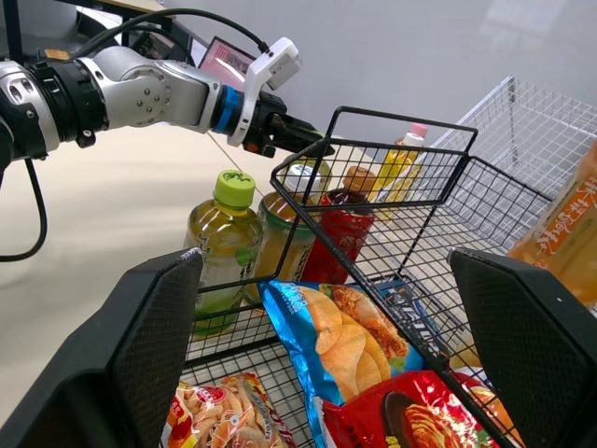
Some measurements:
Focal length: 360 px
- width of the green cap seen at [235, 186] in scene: 3 cm
